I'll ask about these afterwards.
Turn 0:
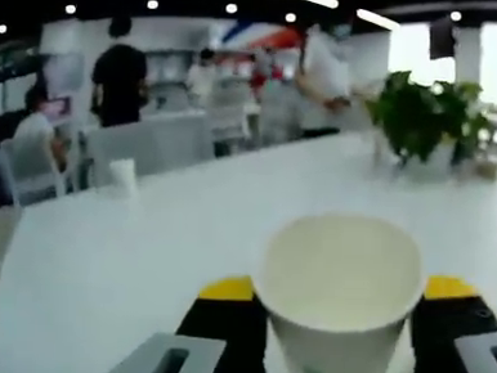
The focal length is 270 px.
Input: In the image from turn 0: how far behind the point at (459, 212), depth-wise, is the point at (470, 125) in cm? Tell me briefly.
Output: Roughly 11.6 cm.
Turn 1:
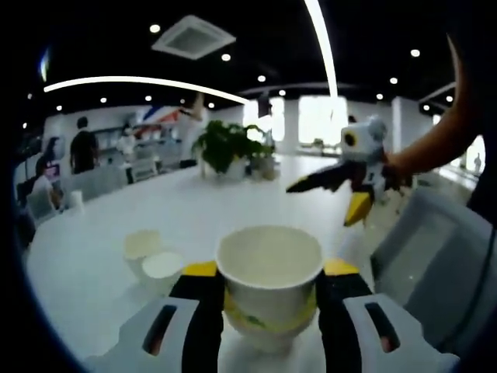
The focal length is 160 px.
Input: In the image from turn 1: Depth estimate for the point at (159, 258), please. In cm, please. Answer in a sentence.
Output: The point at (159, 258) sits about 14.8 cm away.
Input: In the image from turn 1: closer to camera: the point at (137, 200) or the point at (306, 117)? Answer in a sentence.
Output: The point at (137, 200) is nearer.
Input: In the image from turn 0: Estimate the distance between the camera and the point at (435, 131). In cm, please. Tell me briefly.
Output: 56.5 cm or so.
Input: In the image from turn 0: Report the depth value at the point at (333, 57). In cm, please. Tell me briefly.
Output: 139.7 cm.
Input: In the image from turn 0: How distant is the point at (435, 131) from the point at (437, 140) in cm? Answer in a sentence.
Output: I get 2.6 cm.
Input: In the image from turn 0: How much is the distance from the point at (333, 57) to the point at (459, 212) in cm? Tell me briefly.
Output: Estimated: 126.0 cm.
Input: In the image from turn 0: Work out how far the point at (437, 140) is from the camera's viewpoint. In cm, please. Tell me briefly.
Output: Maybe 57.5 cm.
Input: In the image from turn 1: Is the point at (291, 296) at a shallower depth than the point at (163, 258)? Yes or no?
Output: yes
